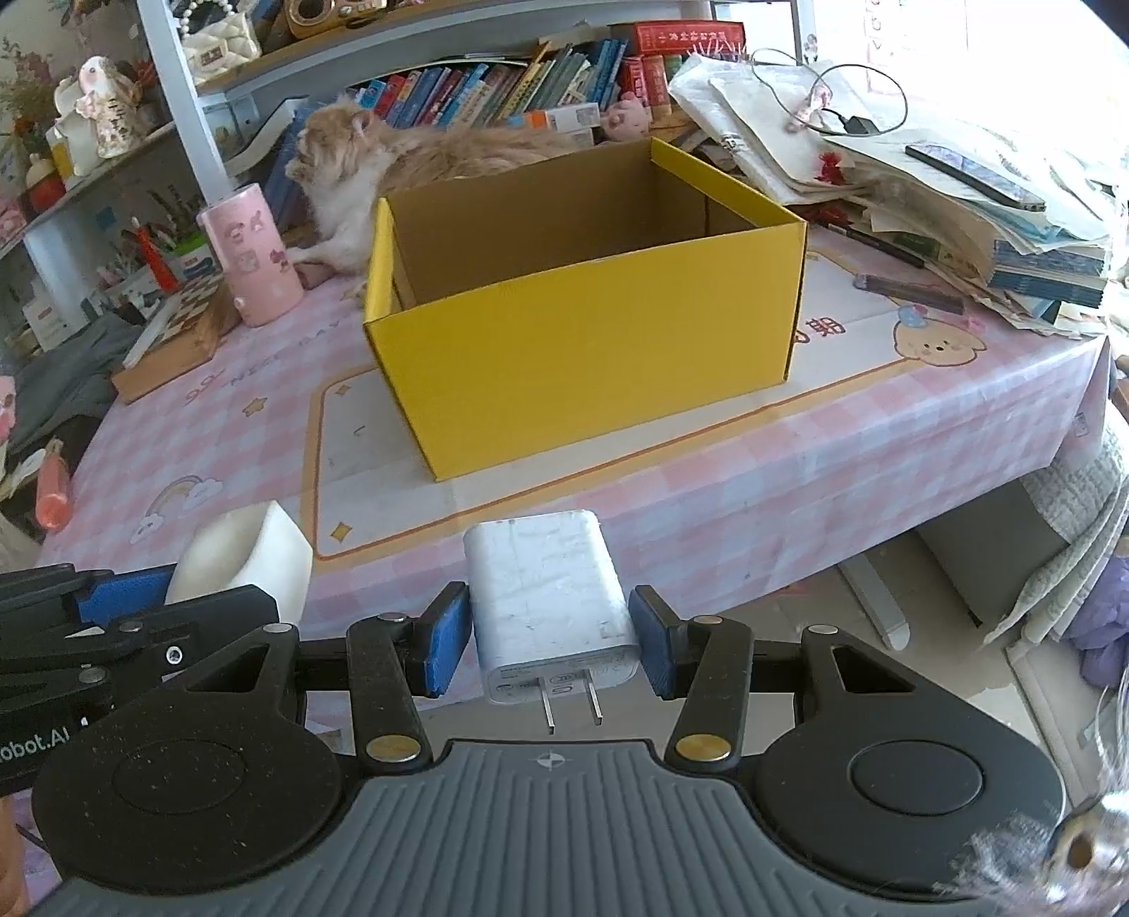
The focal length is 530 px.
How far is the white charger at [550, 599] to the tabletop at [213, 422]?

434 mm.

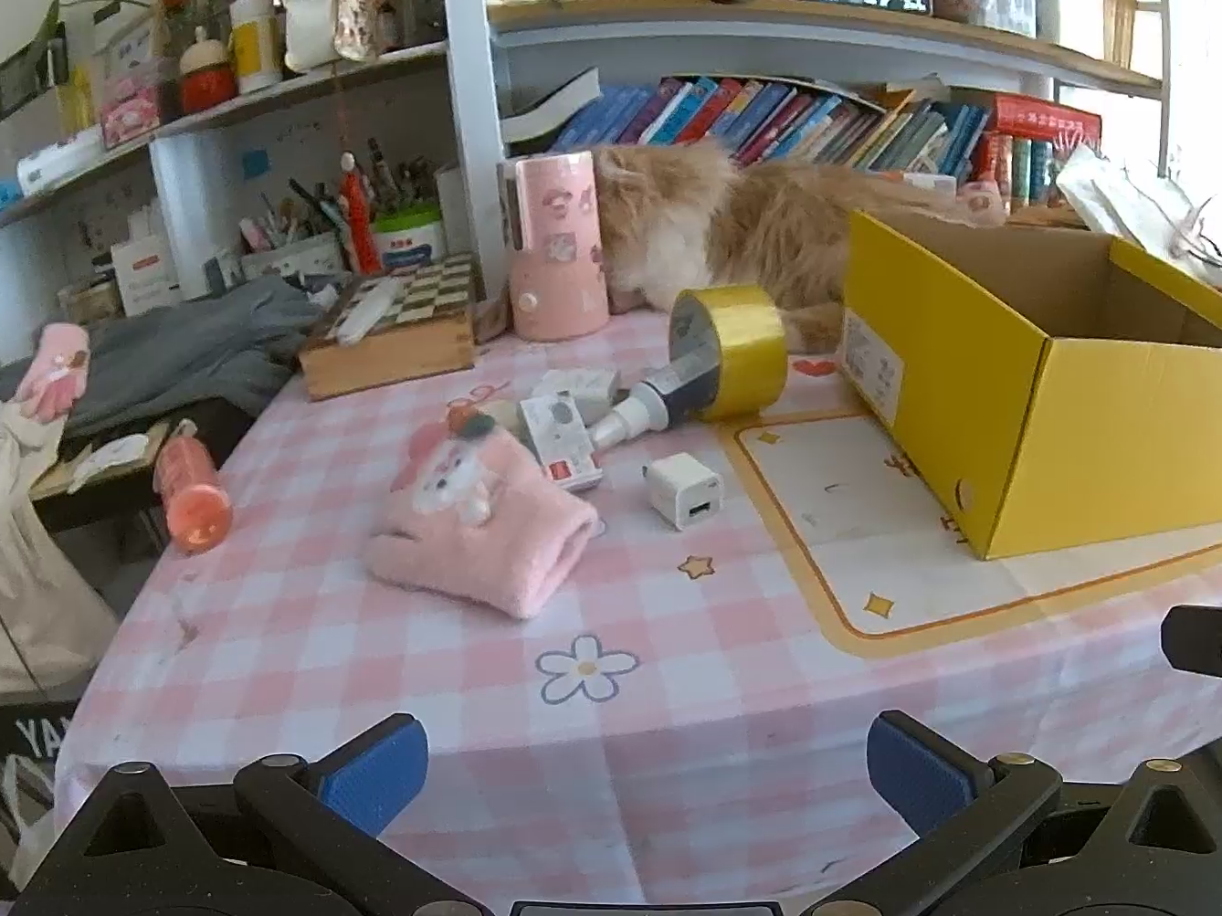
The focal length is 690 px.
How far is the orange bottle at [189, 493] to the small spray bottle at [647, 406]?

278 mm.

